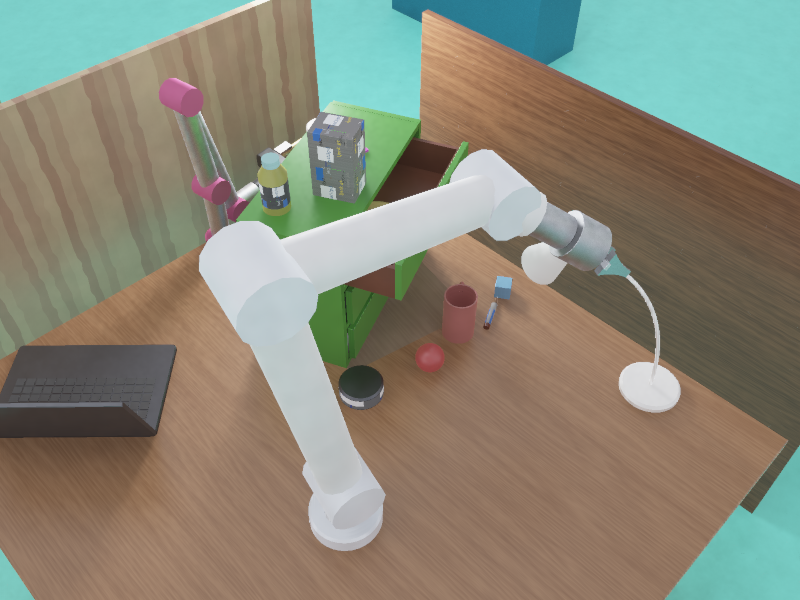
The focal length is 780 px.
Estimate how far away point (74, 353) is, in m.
1.528
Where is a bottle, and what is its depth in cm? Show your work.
Position in the image: (274, 186)
Edge pixels: (269, 153), (278, 215)
Size in the image = √((278 - 269)² + (215 - 153)²) = 63 px
Real size ≈ 11.1 cm
Depth = focal length × real size / size in the image = 780 × 11.1 / 63 = 137.4 cm
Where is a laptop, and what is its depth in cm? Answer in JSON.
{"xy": [86, 382], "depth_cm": 147.8}
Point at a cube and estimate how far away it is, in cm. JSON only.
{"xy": [503, 287], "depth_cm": 162.9}
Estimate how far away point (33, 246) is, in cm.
159.9
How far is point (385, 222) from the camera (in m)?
0.937
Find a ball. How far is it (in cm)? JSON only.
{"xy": [429, 357], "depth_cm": 147.7}
